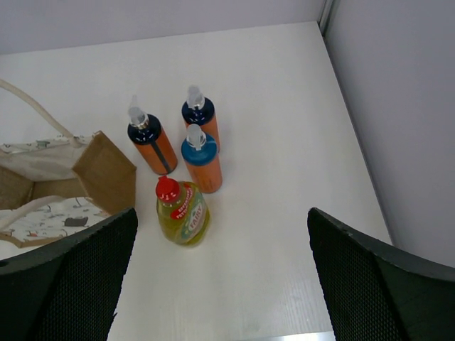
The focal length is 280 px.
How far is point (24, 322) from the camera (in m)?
0.07
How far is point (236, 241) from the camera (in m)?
0.50
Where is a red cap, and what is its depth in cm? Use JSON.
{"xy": [168, 187], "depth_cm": 33.0}
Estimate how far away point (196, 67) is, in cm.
67.6
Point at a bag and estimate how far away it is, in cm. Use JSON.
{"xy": [94, 170], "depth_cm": 43.2}
